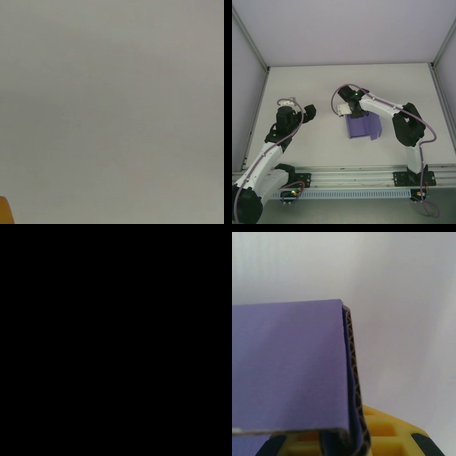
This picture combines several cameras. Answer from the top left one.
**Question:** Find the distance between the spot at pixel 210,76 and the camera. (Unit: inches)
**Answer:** Relative to the camera, the spot at pixel 210,76 sits at a depth of 12.9 in.

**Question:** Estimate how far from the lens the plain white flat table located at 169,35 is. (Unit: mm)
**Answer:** The distance from the camera to the plain white flat table located at 169,35 is 331 mm.

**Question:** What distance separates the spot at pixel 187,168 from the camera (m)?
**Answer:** The camera is separated from the spot at pixel 187,168 by 0.285 m.

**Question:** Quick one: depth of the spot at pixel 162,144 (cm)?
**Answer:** The spot at pixel 162,144 is at a depth of 28.7 cm.

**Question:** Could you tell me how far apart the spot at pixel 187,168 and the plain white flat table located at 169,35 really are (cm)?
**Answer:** The spot at pixel 187,168 and the plain white flat table located at 169,35 sit about 12.0 cm from each other.

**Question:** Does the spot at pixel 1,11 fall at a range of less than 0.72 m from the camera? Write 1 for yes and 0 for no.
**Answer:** 1

